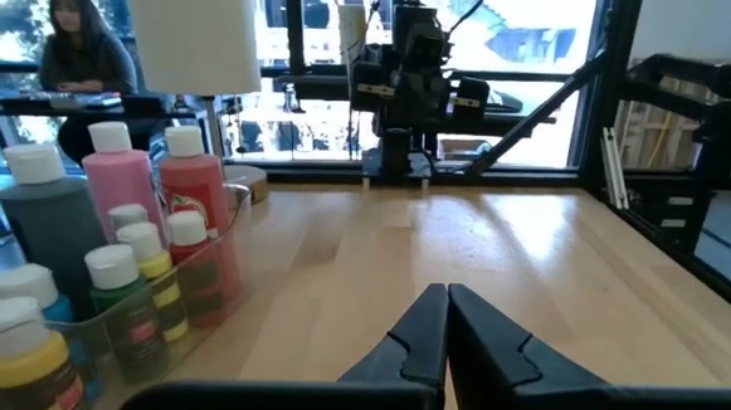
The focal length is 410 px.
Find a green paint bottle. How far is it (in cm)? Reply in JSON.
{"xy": [121, 293], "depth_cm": 27.8}
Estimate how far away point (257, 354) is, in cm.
33.6
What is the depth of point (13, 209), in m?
0.267
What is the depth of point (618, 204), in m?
0.667
